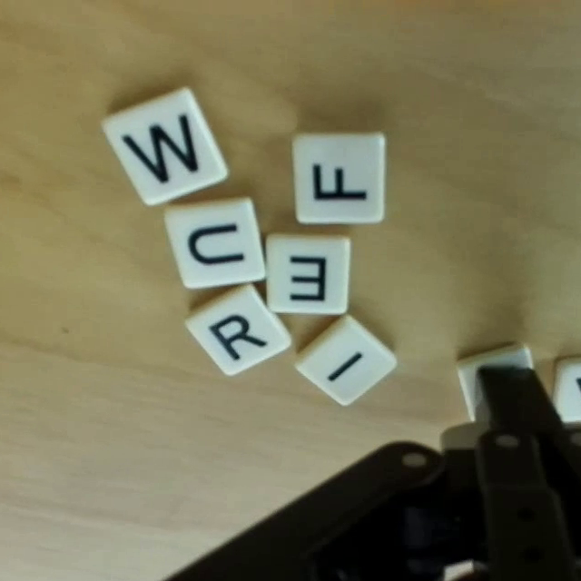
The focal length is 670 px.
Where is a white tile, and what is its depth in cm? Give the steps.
Position in the image: (158, 132)
Edge pixels: (145, 102), (185, 193)
Size in pixels = sqrt((185 - 145)^2 + (193 - 102)^2) = 99 px
Real size: about 1.9 cm
Distance = focal length * real size / size in pixels = 670 * 1.9 / 99 = 12.9 cm
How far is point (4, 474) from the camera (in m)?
0.177
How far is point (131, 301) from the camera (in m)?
0.154
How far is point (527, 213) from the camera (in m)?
0.151
